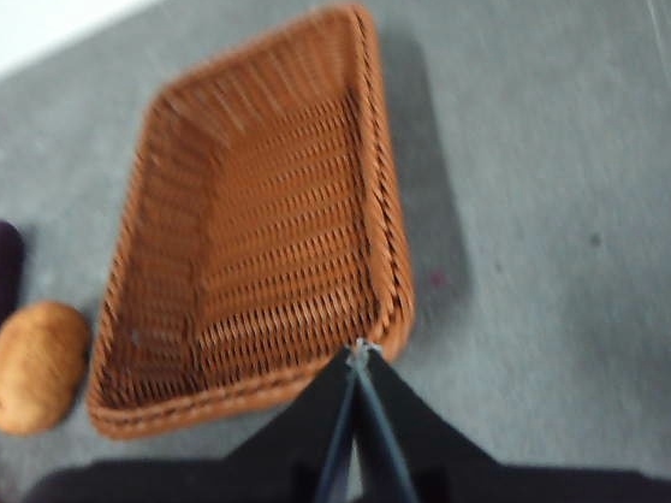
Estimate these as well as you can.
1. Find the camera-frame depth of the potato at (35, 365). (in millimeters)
366 millimeters, roughly.
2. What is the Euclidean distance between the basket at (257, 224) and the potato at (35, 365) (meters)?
Around 0.171 meters, point to point.
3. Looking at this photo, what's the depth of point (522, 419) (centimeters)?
I'd say 25.8 centimeters.
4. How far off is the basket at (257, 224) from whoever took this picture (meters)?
0.396 meters from the camera.
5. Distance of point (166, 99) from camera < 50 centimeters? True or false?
True.
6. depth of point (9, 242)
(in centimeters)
Close to 50.5 centimeters.
